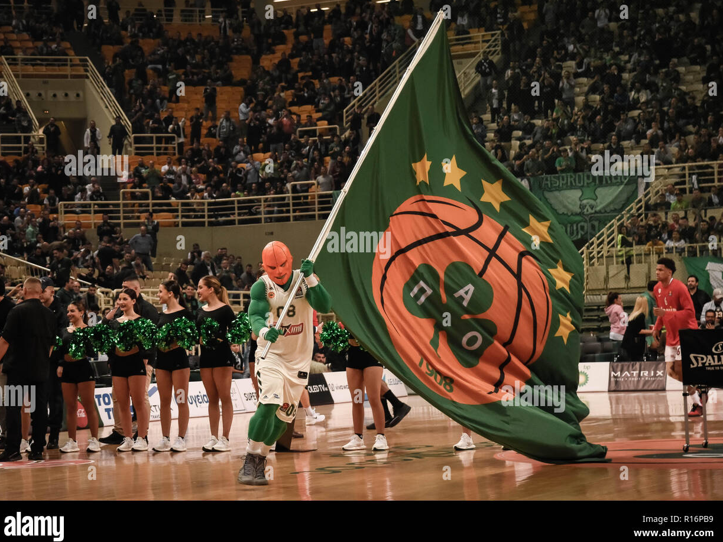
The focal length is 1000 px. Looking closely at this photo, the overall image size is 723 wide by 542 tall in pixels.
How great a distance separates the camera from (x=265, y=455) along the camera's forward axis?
8.29 meters

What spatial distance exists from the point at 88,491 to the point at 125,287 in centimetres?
404

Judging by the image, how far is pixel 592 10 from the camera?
92.6 feet

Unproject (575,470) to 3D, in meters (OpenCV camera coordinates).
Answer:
(1.82, 1.70, 8.47)

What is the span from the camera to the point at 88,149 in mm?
29290

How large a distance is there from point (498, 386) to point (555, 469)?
88cm

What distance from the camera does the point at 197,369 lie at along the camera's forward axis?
60.9 ft

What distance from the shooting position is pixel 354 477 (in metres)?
8.66

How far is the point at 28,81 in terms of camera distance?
1249 inches

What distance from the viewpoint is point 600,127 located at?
25562 millimetres

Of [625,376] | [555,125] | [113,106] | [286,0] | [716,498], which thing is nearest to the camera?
[716,498]

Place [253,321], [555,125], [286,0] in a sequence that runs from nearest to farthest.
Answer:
1. [253,321]
2. [555,125]
3. [286,0]

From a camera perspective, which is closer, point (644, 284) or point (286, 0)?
point (644, 284)

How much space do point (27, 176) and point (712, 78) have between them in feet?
61.3

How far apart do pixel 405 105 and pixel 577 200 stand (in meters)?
15.2

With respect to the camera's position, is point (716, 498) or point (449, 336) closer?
point (716, 498)

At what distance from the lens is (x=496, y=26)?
30.1 m

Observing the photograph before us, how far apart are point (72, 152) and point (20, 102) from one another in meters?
2.24

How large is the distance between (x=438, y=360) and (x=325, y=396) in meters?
10.6

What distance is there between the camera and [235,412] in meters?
17.3

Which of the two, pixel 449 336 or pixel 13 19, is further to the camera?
pixel 13 19

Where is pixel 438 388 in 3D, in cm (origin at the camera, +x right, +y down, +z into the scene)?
(68, 103, 880)

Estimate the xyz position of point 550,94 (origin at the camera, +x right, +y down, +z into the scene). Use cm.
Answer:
(509, -476, 2686)
